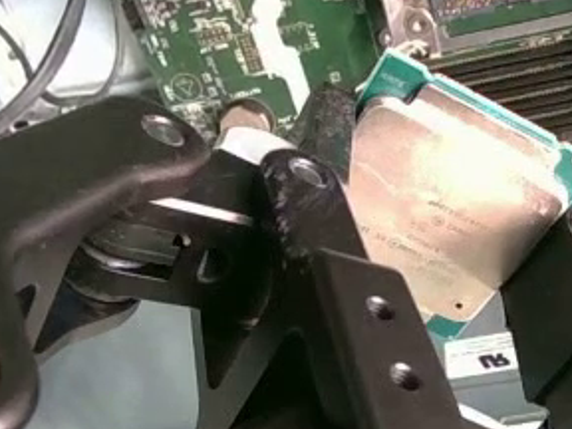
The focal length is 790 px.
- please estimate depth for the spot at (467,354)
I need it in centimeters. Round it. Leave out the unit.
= 24
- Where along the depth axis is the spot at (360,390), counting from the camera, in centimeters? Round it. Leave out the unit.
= 8
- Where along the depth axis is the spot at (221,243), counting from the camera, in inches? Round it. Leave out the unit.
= 4
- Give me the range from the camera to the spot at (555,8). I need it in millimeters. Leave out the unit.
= 283
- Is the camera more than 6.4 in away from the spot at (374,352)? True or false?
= false
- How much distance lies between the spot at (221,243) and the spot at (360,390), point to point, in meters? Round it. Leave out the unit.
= 0.04
